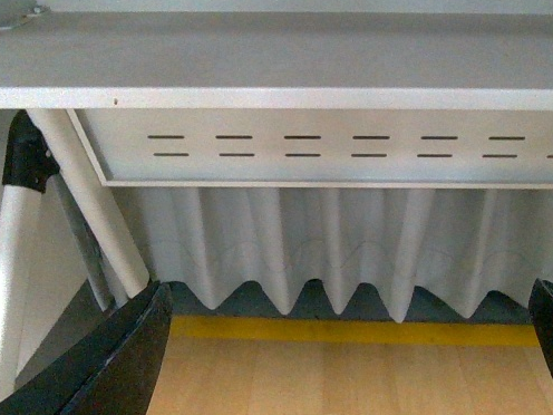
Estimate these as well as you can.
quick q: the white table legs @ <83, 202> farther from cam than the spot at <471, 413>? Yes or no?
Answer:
no
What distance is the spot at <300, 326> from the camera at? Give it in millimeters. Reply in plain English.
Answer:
The spot at <300, 326> is at a depth of 880 millimeters.
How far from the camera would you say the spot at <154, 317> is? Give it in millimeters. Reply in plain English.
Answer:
In this image, the depth of the spot at <154, 317> is roughly 93 millimeters.
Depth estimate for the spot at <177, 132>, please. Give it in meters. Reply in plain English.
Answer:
Along the camera's viewing axis, the spot at <177, 132> is 0.565 meters out.
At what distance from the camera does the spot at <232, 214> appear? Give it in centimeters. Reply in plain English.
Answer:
The spot at <232, 214> lies at roughly 74.4 centimeters from the camera.
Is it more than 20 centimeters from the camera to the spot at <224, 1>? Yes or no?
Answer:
yes
